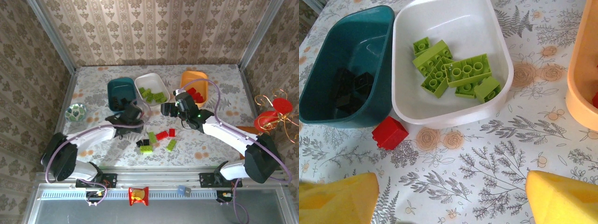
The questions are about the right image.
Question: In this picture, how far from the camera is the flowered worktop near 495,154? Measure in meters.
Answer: Close to 0.244 meters.

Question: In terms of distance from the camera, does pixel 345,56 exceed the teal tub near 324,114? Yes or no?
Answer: yes

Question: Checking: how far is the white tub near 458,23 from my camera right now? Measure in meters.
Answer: Around 0.353 meters.

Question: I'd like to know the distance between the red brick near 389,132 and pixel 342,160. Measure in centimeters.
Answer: My estimate is 12.5 centimeters.

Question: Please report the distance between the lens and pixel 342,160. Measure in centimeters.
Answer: 32.2 centimeters.

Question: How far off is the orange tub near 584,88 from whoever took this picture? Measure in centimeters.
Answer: Roughly 23.6 centimeters.

